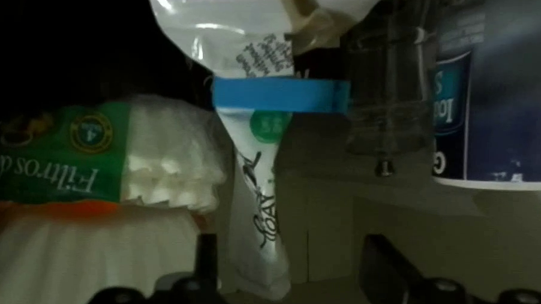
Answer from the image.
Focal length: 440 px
Question: How long do you think the blue clip at [280, 95] is in meters?
Answer: 0.063 m

Question: How wide does the hand have to open to take the blue clip at [280, 95] in meters?
Answer: 0.015 m

Question: Where along the depth axis is the blue clip at [280, 95], counting from the camera in meters?
Answer: 0.195 m

